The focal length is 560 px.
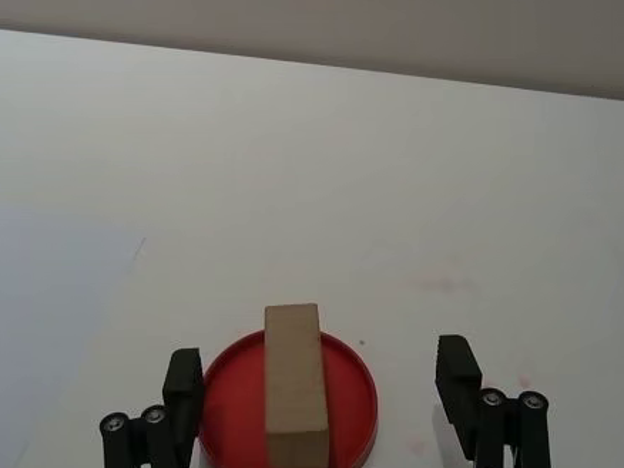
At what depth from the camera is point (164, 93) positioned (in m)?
0.363

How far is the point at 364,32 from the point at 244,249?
7.60 inches

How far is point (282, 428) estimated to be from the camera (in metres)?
0.159

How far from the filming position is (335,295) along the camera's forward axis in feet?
0.804

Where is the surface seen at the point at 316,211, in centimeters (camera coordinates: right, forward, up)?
(0.2, 28.4, 1.2)

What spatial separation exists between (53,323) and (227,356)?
8.4 cm

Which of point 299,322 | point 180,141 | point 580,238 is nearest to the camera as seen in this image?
point 299,322

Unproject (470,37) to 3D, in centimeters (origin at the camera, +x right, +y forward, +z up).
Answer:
(10.4, 36.1, 12.9)

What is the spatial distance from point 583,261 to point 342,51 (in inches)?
8.52

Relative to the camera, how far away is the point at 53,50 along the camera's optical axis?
406 mm

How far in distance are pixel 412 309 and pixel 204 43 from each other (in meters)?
0.270

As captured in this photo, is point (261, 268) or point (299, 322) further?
point (261, 268)

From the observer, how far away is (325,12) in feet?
1.221

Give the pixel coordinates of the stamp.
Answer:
(294, 387)

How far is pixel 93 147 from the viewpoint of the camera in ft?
1.055

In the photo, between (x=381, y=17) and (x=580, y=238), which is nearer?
(x=580, y=238)

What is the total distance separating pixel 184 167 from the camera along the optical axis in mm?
309

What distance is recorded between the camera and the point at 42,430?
200mm
